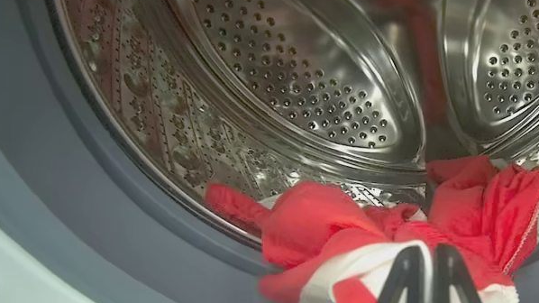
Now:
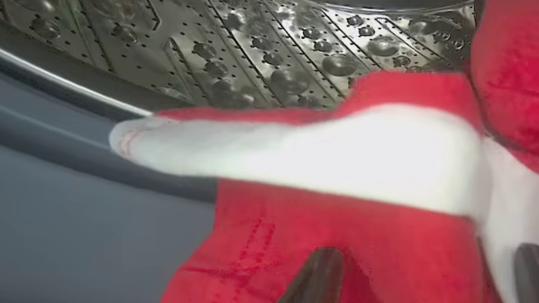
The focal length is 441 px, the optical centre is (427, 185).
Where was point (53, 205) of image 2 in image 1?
[188, 255]
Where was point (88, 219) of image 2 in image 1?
[204, 266]
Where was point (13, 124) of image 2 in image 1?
[172, 211]
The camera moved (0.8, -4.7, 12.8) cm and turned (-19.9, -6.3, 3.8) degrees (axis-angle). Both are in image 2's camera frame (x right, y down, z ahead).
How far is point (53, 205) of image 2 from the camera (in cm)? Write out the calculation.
Match in image 1: (188, 255)
Lens distortion: too large to triangulate
Estimated depth ≈ 13.2 cm
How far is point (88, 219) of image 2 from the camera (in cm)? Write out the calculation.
Match in image 1: (204, 266)
Lens distortion: too large to triangulate
Estimated depth ≈ 13.6 cm
